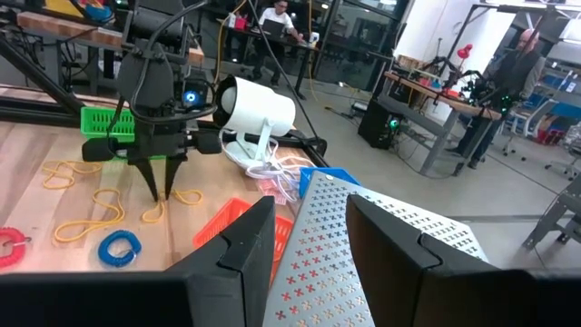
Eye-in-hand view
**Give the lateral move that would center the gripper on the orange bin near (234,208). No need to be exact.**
Estimate: 0.09 meters left.

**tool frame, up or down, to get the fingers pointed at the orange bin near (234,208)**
Move down.

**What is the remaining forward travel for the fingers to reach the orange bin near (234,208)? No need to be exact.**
Around 0.28 meters forward.

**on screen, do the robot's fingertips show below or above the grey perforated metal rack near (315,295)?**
The robot's fingertips appear above the grey perforated metal rack near (315,295) in the photo.

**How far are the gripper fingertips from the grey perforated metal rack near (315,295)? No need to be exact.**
Distance is 0.15 meters.

